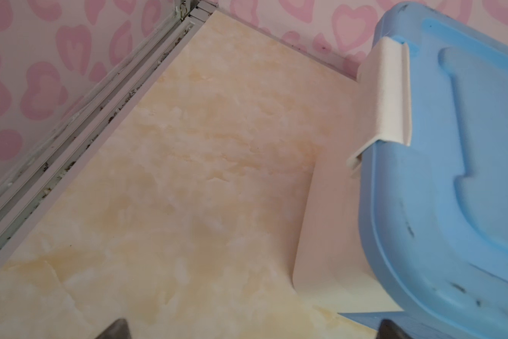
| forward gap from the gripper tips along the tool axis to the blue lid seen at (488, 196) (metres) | 0.059 |
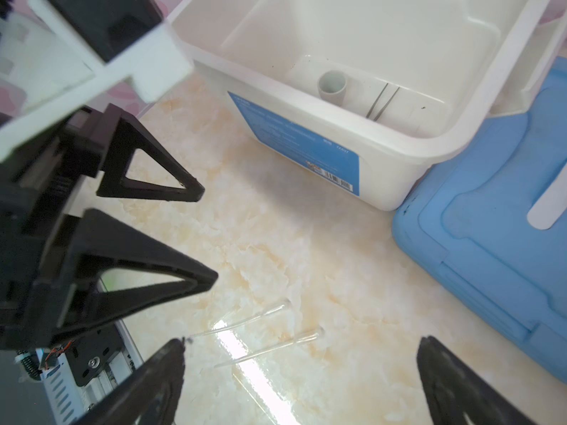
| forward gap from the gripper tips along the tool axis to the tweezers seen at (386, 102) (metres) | 0.341 |
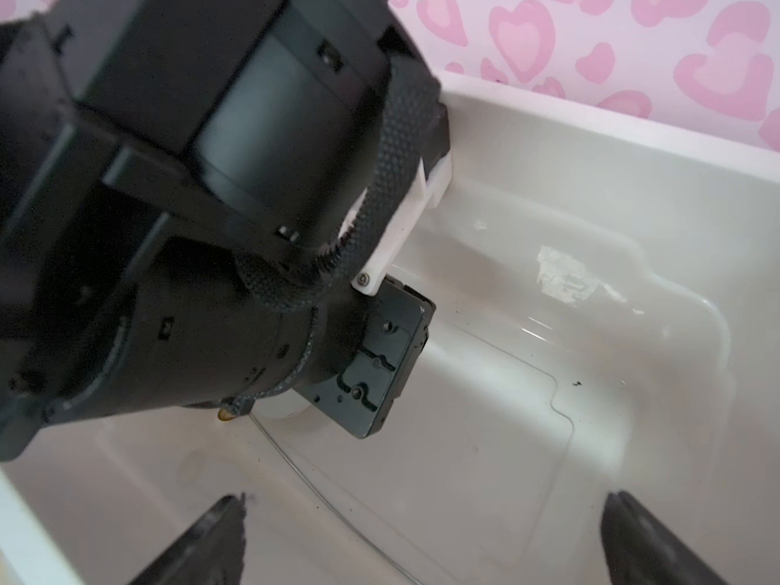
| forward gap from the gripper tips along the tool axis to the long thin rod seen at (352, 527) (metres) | 0.109 |
